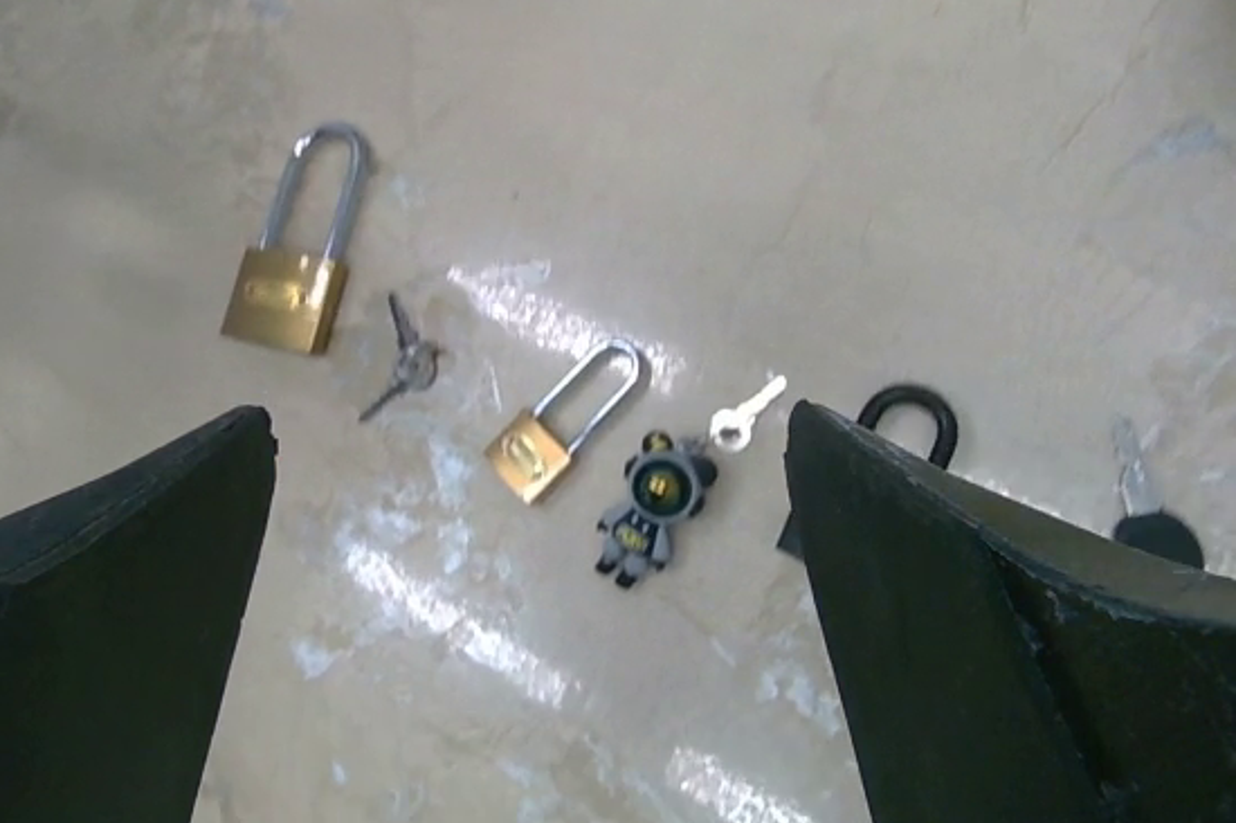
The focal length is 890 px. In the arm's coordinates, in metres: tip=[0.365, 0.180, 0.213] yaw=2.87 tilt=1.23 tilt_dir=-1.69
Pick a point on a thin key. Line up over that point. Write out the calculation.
Thin key: at (729, 432)
Spot straight below the gripper: (744, 527)
Error right in the picture ≈ -0.003 m
Error up in the picture ≈ 0.034 m
Picture right, in the arm's axes = (cos(yaw), sin(yaw)) = (cos(2.87), sin(2.87)) = (-0.963, 0.268)
Picture up, in the arm's axes = (-sin(yaw), cos(yaw)) = (-0.268, -0.963)
Move = error right × picture right + error up × picture up = -0.003 × (-0.963, 0.268) + 0.034 × (-0.268, -0.963) = (-0.006, -0.034) m
Goal = tip + move = (0.365, 0.180) + (-0.006, -0.034) = (0.359, 0.146) m
Length of the move = √((-0.006)² + (-0.034)²) = 0.035 m
Lined up before the move (within 0.02 m)? 0.035 ≥ 0.02, so no
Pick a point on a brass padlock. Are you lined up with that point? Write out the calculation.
Brass padlock: at (284, 302)
Spot straight below the gripper: (744, 527)
Error right in the picture ≈ -0.200 m
Error up in the picture ≈ 0.106 m
Picture right, in the arm's axes = (cos(yaw), sin(yaw)) = (cos(2.87), sin(2.87)) = (-0.963, 0.268)
Picture up, in the arm's axes = (-sin(yaw), cos(yaw)) = (-0.268, -0.963)
Move = error right × picture right + error up × picture up = -0.200 × (-0.963, 0.268) + 0.106 × (-0.268, -0.963) = (0.164, -0.156) m
Goal = tip + move = (0.365, 0.180) + (0.164, -0.156) = (0.529, 0.024) m
Length of the move = √(0.164² + (-0.156)²) = 0.226 m
Lined up (within 0.02 m)? 0.226 ≥ 0.02, so no
